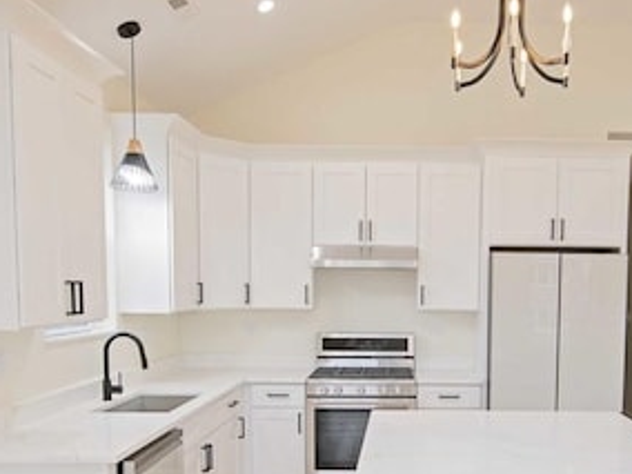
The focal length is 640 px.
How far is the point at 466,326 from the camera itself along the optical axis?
4815mm

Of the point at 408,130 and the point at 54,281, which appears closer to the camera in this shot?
the point at 54,281

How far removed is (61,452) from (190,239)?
7.01 ft

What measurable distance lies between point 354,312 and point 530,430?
2.56m

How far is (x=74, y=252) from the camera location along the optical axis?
9.62ft

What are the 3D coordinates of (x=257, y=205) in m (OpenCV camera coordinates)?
(-0.38, -0.18, 4.73)

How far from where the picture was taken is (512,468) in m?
1.90

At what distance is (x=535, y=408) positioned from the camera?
160 inches

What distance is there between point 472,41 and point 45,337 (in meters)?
3.60

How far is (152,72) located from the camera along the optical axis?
4.29 metres

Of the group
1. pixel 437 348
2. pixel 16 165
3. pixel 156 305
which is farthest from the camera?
pixel 437 348

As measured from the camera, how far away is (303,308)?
15.3 ft

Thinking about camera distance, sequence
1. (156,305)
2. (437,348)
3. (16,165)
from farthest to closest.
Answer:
(437,348) → (156,305) → (16,165)

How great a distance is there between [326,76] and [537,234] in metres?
2.00

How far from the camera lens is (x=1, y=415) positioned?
282cm

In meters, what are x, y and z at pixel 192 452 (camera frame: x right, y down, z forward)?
(-0.63, 1.13, 3.32)

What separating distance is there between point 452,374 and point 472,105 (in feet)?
6.70

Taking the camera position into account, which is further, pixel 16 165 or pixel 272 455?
pixel 272 455

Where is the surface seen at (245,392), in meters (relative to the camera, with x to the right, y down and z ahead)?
(-0.46, 1.07, 4.35)

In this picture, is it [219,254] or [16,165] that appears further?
[219,254]

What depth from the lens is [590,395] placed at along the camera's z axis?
406 cm

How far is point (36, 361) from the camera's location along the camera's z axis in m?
3.13

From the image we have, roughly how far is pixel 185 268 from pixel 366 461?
8.18ft
